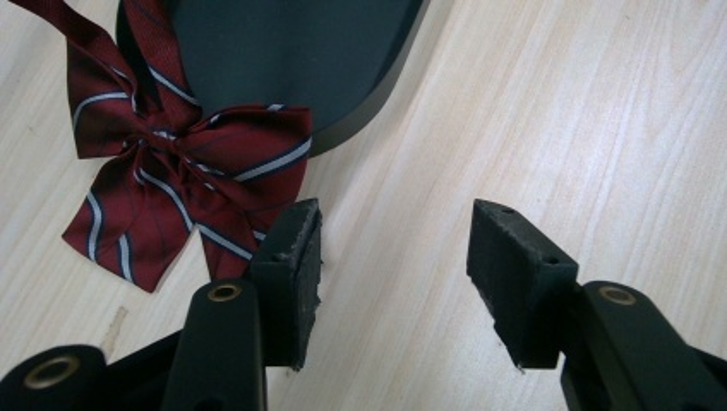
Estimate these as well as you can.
Input: Checking: how far is the spot at (74, 158) from my camera right now? Tell me briefly.
Output: 21.6 centimetres or so.
Input: What's the z-distance of the spot at (222, 232) from the camera? Tell me briefly.
Output: Depth: 19.5 centimetres.
Input: Which sits further from the lens, the spot at (393, 264) or the spot at (191, 26)? Tell me briefly.
Output: The spot at (191, 26).
